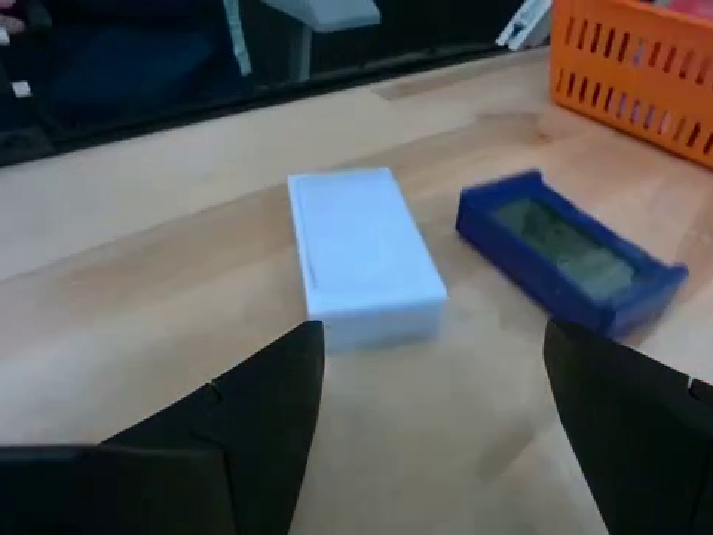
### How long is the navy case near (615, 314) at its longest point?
The true length of the navy case near (615, 314), not its pixel size, is 0.067 metres.

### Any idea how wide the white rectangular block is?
A grasp on the white rectangular block requires a jaw opening of about 0.033 metres.

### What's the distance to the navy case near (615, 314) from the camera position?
The navy case near (615, 314) lies at roughly 0.121 metres from the camera.

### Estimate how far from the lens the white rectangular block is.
Relative to the camera, the white rectangular block sits at a depth of 0.118 metres.

